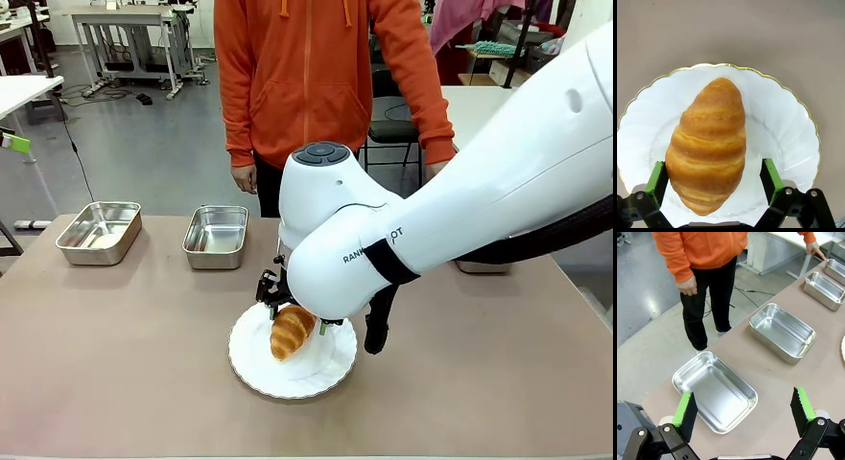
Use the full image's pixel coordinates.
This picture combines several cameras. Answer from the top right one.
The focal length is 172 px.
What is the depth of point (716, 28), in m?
0.13
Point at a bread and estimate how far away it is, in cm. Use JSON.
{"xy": [708, 142], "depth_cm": 11.9}
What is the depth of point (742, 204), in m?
0.18
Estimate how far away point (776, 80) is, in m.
0.13
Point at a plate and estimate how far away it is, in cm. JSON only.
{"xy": [782, 128], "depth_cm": 14.3}
